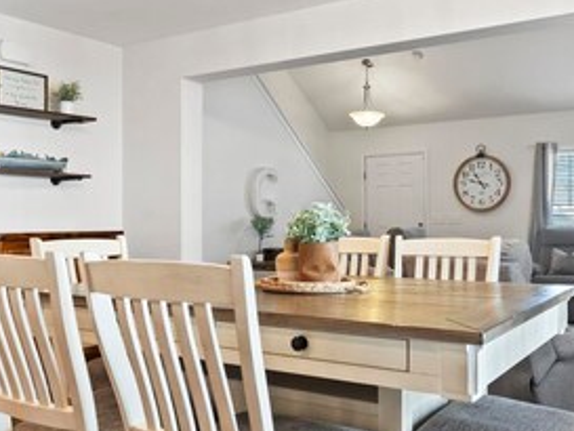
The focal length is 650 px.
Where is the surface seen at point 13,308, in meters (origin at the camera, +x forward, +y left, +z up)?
(1.53, 0.63, -0.21)

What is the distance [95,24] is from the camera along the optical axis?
4.22m

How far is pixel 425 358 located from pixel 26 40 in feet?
12.0

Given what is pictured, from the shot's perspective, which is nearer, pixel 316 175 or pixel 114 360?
pixel 114 360

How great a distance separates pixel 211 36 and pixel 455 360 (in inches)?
133

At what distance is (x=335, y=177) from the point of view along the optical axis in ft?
29.1

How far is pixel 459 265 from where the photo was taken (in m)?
2.57

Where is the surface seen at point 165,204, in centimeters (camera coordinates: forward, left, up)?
(455, 84, 7)

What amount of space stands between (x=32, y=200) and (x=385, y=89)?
4526 mm

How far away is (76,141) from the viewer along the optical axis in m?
4.49

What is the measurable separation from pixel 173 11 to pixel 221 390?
3.20m

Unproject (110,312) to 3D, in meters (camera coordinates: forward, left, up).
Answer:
(1.37, 0.37, -0.20)

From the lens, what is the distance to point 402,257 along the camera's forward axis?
9.36ft

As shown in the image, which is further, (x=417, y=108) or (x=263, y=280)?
(x=417, y=108)

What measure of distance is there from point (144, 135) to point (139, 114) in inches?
6.3

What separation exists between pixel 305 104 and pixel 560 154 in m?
3.07

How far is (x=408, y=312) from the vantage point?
5.31 feet

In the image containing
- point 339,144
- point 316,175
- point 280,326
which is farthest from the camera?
point 339,144

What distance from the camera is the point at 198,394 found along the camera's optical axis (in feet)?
4.18

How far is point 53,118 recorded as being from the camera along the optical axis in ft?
13.7

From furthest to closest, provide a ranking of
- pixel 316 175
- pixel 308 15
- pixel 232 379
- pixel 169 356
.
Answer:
pixel 316 175 → pixel 308 15 → pixel 232 379 → pixel 169 356

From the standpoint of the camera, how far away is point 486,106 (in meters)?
7.42
